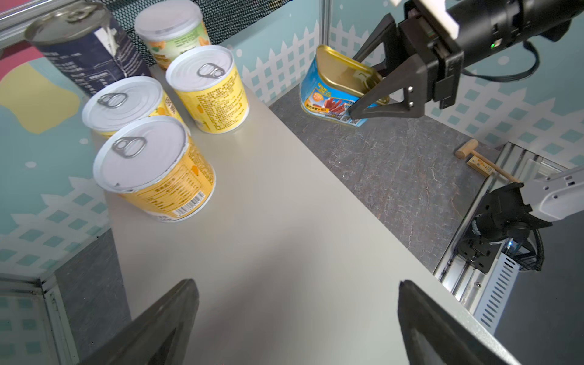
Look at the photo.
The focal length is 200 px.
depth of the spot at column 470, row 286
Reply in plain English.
I'd estimate 454mm.
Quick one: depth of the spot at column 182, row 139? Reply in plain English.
The camera is 176mm from the spot at column 182, row 139.
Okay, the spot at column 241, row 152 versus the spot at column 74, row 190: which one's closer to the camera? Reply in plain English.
The spot at column 241, row 152 is nearer.
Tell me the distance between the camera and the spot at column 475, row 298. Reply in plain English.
Estimated at 442mm.
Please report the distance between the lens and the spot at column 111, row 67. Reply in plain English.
Somewhere near 211mm.
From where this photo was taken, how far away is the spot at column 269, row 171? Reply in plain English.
It's about 224mm away.
